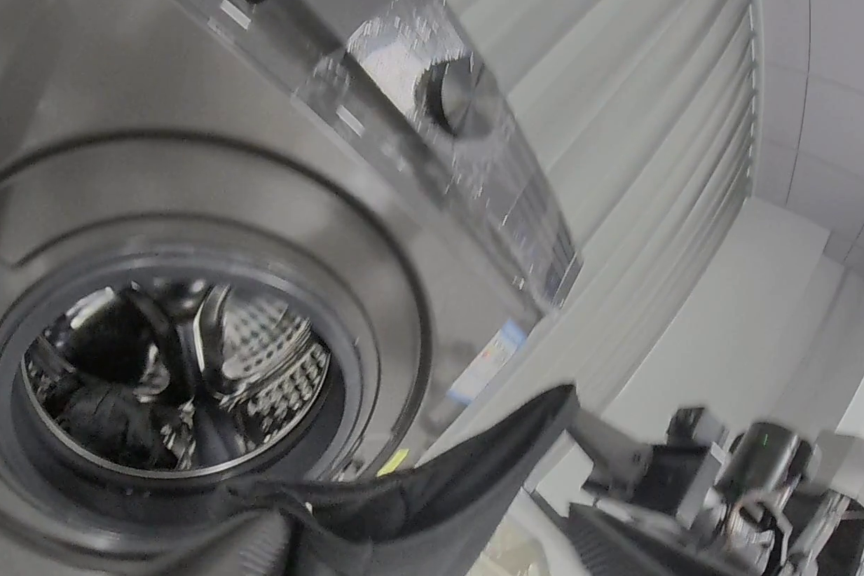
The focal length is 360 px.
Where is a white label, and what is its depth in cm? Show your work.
Pixel: (509, 340)
Opposite edges: (455, 400), (519, 328)
Size in pixels = √((519 − 455)² + (400 − 328)²) = 96 px
True size ≈ 11.7 cm
Depth = focal length × true size ÷ size in pixels = 360 × 11.7 ÷ 96 = 43.9 cm
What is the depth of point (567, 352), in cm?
146.7
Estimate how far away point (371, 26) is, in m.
0.17
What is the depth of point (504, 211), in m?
0.30
